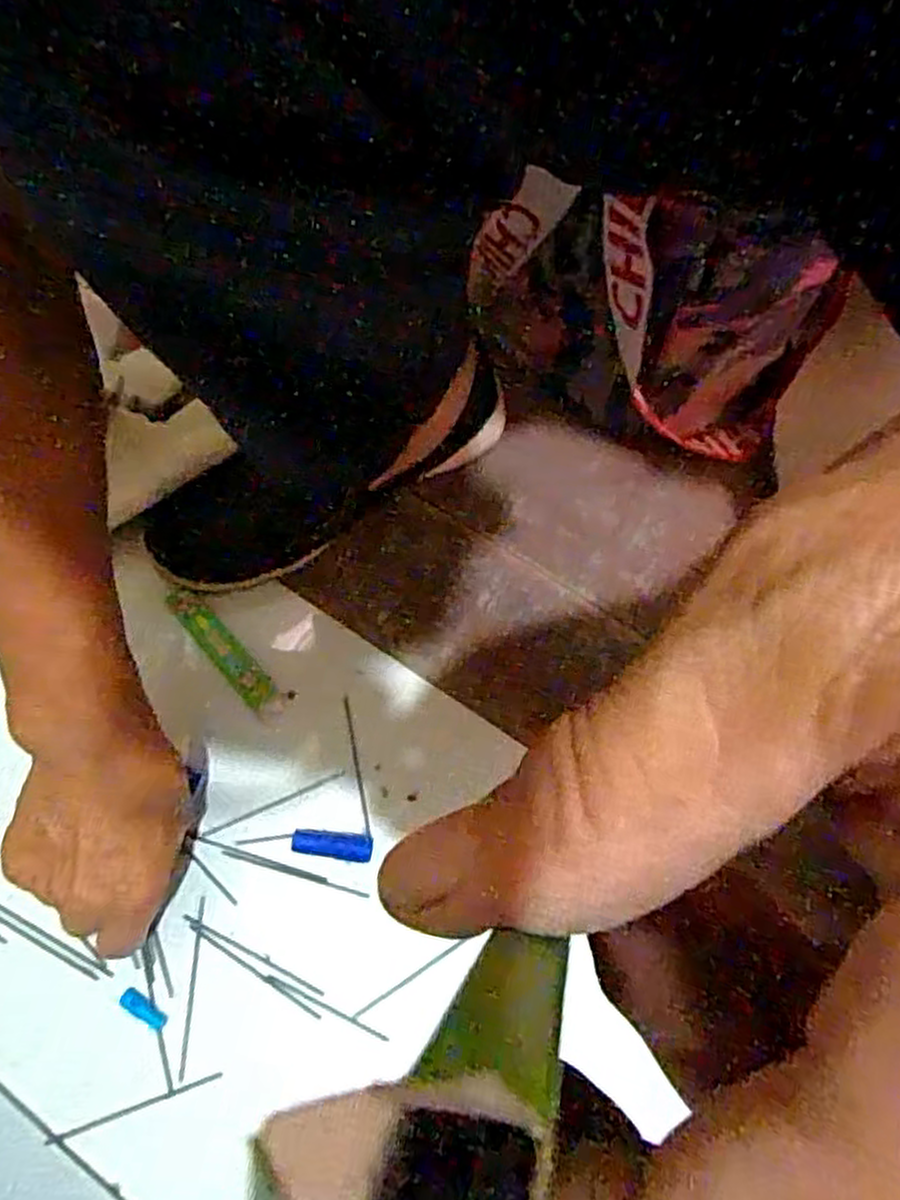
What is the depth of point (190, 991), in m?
0.426
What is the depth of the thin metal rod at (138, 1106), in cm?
40.2
